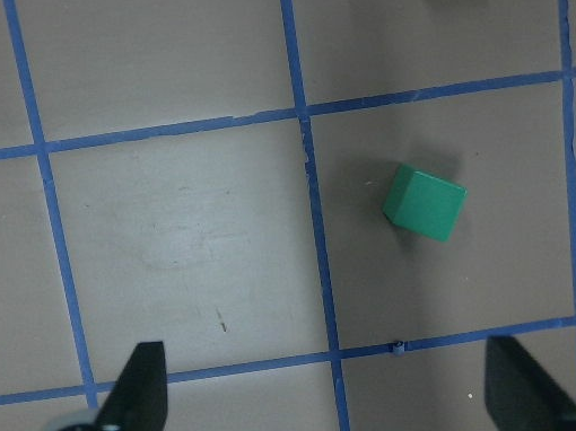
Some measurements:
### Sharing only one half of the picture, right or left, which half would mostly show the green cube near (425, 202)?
Right.

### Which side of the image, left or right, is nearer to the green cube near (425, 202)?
Right.

